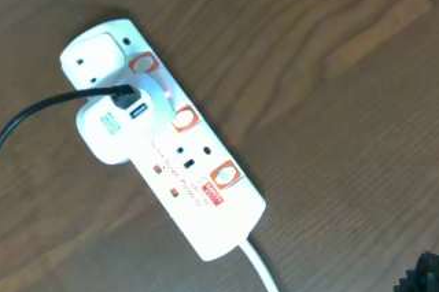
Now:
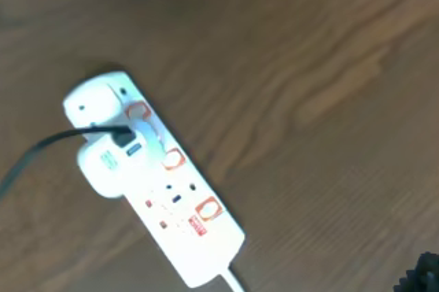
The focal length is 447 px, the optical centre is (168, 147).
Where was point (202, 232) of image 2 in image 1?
[218, 201]
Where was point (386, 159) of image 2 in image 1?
[431, 115]
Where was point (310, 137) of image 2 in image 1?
[343, 90]
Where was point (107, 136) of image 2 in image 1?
[107, 97]
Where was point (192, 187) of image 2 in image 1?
[207, 150]
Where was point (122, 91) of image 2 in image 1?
[126, 41]
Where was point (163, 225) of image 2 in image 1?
[174, 193]
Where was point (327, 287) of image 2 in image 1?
[356, 258]
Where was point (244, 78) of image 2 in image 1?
[267, 22]
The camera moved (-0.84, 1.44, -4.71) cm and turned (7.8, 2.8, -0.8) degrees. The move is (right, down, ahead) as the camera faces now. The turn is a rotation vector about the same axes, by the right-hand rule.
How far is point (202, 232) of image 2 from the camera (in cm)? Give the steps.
Same point in image 1: (218, 201)
Lens distortion: small
Without the rotation = (218, 201) rotated by (-7.8, -2.8, 0.8) degrees = (196, 264)
Shift in y = 264 − 232 = 32 px
Pixels from centre = 264 − 147 = 117 px
Depth = (focal length × move down − pixels from centre × move ahead) / shift = (447 × 1.44 − 117 × (-4.71)) / 32 = (643.68 − (-551.07)) / 32 = 1194.75 / 32 = 37.3 cm
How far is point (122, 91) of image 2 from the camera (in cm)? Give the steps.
Same point in image 1: (126, 41)
Lens distortion: small
Without the rotation = (126, 41) rotated by (-7.8, -2.8, 0.8) degrees = (106, 103)
Shift in x = 106 − 122 = -16 px
Pixels from centre = 106 − 168 = -62 px
Depth = (focal length × move right − pixels from centre × move ahead) / shift = (447 × (-0.84) − (-62) × (-4.71)) / (-16) = (-375.48 − 292.02) / (-16) = -667.5 / (-16) = 41.7 cm
